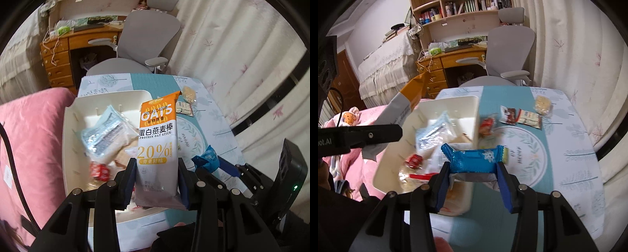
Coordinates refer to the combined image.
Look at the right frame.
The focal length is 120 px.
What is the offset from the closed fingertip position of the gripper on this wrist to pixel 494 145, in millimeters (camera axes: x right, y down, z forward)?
(55, -2, 200)

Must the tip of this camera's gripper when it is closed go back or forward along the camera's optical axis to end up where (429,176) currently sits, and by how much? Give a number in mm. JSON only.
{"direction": "forward", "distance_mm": 72}

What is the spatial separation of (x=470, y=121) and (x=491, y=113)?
83mm

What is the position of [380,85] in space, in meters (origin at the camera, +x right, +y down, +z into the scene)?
(-1.399, -0.718, 1.259)

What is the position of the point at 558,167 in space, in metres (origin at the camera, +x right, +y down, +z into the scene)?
(0.227, 0.090, 0.251)

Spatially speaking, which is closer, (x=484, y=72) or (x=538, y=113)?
(x=538, y=113)

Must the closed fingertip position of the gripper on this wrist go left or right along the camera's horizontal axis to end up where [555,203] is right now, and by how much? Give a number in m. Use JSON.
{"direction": "right", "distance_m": 0.055}

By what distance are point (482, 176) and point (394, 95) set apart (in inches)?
71.96

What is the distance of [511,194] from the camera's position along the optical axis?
7.1 centimetres

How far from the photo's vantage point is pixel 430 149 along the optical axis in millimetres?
319

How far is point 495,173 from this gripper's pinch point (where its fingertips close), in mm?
28

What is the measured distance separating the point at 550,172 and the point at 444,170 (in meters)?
0.275

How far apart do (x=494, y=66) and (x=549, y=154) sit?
2.983 ft

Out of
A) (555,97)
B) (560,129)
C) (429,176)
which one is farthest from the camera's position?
(555,97)

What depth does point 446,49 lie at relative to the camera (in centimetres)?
119.0

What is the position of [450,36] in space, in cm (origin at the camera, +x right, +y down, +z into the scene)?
(-33.7, -138.1, 125.7)

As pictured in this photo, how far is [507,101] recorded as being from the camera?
1.482ft

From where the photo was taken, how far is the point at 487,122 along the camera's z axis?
33.4 centimetres

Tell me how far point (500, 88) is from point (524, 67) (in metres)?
0.404

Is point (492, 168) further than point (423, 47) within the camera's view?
No

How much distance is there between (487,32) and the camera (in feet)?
3.783

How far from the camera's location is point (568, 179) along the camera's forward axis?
0.220 meters

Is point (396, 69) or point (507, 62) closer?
point (507, 62)

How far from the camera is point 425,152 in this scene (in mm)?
318

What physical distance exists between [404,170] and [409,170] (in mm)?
16

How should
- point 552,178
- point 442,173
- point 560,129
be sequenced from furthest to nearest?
point 560,129
point 552,178
point 442,173

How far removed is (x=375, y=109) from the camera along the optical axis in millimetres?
930
